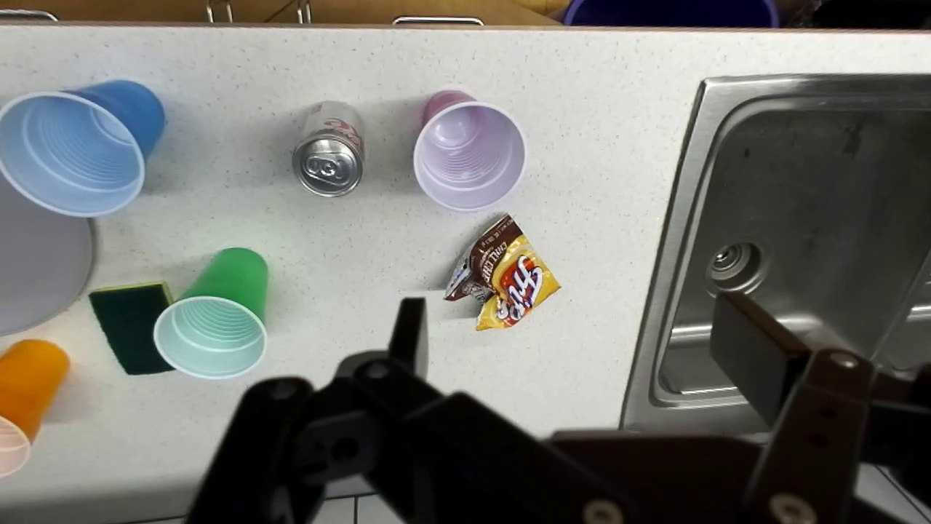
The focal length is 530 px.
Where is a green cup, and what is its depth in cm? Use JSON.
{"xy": [212, 337], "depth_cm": 50.7}
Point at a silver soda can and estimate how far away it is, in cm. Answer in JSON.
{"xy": [328, 159], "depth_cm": 42.2}
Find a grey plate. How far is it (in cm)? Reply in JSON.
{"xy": [46, 239], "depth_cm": 52.5}
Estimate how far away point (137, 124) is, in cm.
41.5
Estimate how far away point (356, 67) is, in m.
0.495
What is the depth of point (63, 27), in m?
0.441
